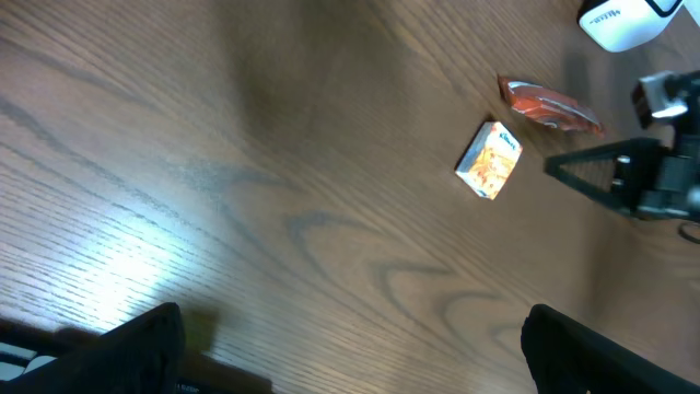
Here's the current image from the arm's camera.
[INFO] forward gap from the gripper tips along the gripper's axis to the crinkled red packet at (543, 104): 364 mm
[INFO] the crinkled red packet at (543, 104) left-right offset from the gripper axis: 231 mm to the right
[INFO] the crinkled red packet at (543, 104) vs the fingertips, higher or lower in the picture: higher
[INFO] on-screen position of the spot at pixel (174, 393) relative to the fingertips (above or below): below
